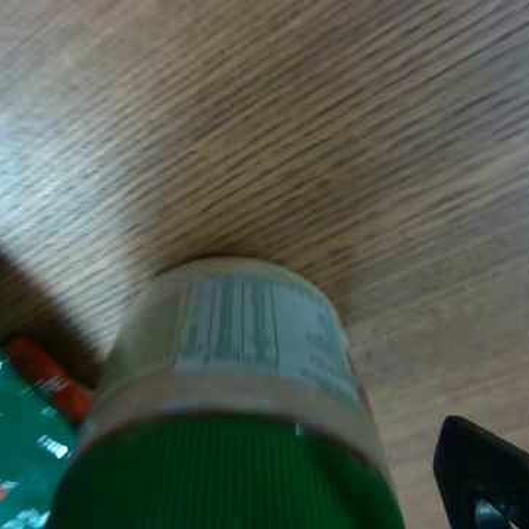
(1) How far does the green-lidded jar seen at 231,441 sit from the gripper fingertips? No need to be exact.
Solution: The Euclidean distance from the gripper fingertips to the green-lidded jar seen at 231,441 is 2 centimetres.
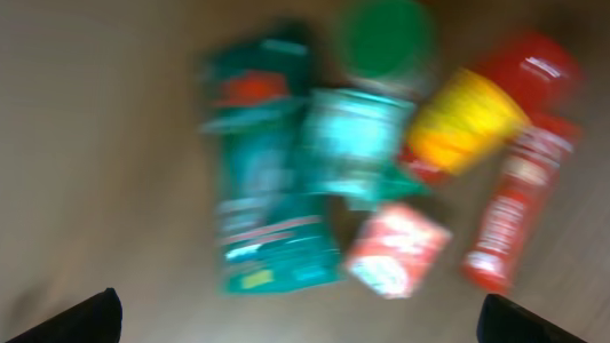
(2) How far does the green-lidded jar seen at 386,34 sit from the gripper fingertips? No need to be exact.
Solution: The Euclidean distance from the gripper fingertips to the green-lidded jar seen at 386,34 is 27 centimetres.
